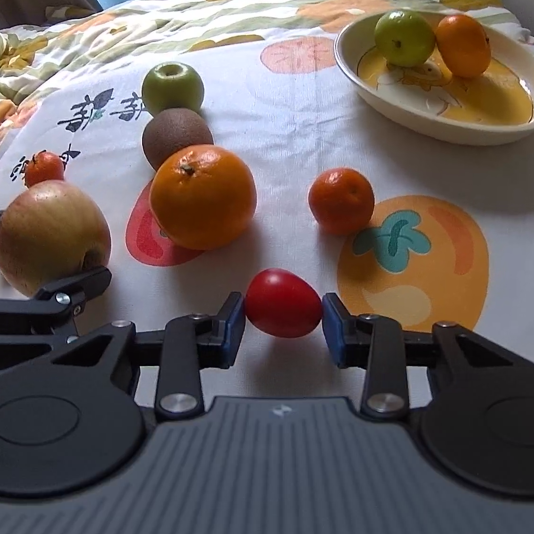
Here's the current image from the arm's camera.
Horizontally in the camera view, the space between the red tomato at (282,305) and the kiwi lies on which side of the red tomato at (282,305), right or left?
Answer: left
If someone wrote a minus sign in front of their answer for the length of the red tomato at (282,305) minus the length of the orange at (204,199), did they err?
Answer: no
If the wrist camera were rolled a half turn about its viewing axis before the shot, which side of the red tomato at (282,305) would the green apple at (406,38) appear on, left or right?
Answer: left
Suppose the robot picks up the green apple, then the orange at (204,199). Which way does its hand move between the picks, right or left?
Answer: left
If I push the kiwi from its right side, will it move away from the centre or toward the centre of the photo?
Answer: away from the centre
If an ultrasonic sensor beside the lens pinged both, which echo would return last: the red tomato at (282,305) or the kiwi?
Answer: the kiwi
